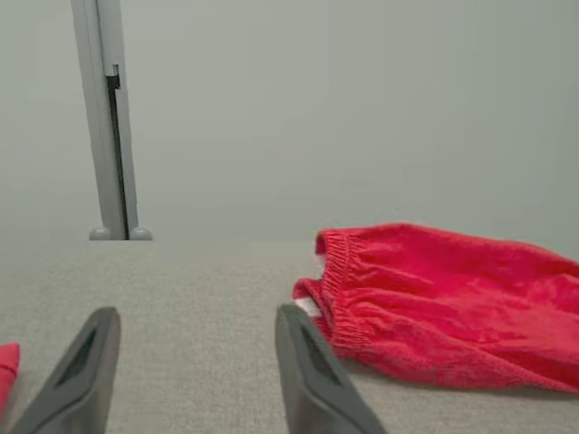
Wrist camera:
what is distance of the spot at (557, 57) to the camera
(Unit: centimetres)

79.4

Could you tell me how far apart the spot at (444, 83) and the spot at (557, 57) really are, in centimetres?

16.0

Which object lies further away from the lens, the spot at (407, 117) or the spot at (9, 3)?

spot at (407, 117)

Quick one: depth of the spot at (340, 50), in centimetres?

74.5

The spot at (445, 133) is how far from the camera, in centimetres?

81.0

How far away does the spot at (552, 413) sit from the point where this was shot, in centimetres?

28.5

